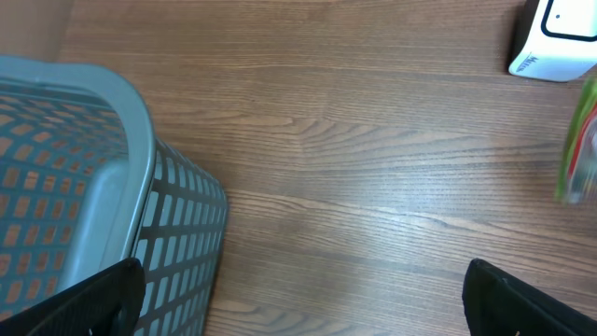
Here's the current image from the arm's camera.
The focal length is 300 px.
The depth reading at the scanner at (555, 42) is 0.376 metres.
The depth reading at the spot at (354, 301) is 0.418 metres.
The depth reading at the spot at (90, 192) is 0.487 metres.
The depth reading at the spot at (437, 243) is 0.415 metres.
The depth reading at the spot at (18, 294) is 0.387 metres.
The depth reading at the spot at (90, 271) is 0.466 metres.
